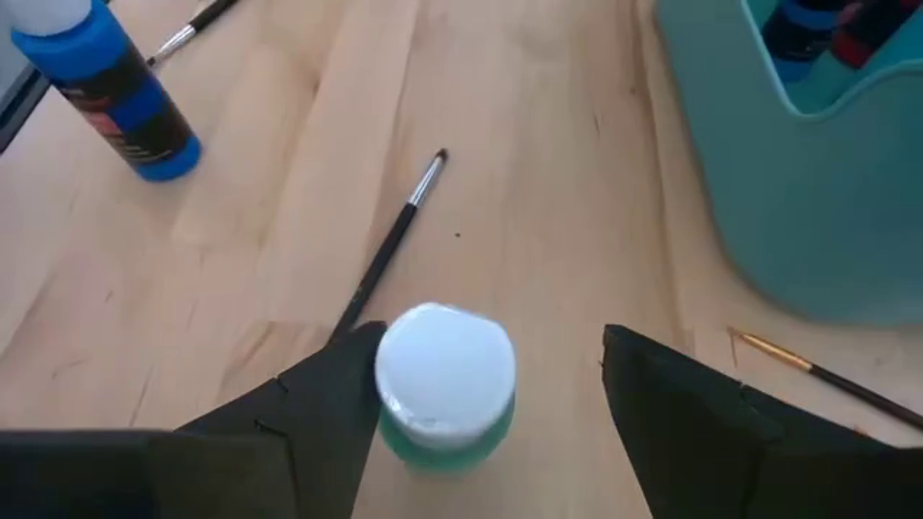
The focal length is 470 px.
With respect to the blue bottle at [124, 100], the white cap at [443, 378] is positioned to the right in the frame.
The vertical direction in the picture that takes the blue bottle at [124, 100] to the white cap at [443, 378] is down.
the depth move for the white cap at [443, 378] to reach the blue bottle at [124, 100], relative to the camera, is farther
